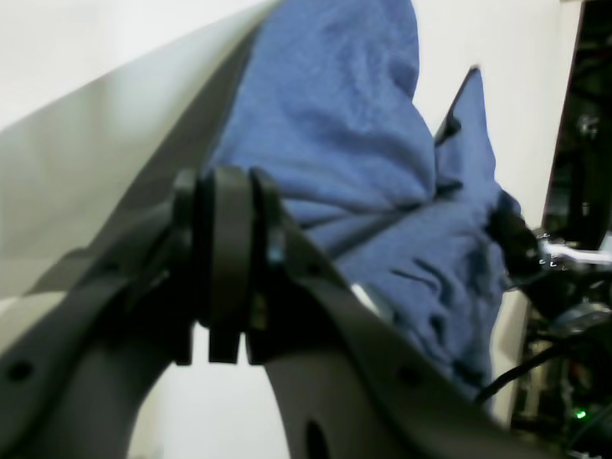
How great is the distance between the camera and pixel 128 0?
0.182 metres

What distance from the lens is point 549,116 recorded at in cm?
76.8

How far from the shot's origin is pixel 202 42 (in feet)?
0.709

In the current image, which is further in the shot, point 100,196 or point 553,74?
point 553,74

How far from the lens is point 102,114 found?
17.7cm

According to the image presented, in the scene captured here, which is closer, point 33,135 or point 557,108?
point 33,135

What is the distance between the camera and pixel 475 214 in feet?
1.610

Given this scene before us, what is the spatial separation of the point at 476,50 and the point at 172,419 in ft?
1.522

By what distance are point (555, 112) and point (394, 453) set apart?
865 millimetres

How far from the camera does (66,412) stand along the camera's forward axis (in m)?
0.056

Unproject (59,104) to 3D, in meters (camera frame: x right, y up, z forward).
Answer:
(-0.096, 0.049, 0.162)

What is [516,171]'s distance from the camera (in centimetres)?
65.0

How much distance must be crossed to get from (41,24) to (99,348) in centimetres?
14.5

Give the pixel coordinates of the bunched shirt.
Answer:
(352, 132)

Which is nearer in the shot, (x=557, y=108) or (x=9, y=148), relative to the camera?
(x=9, y=148)

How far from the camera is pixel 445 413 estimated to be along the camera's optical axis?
0.202 ft

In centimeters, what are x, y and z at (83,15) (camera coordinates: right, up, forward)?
(-8.8, 8.5, 16.6)

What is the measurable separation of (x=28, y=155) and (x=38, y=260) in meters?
0.041
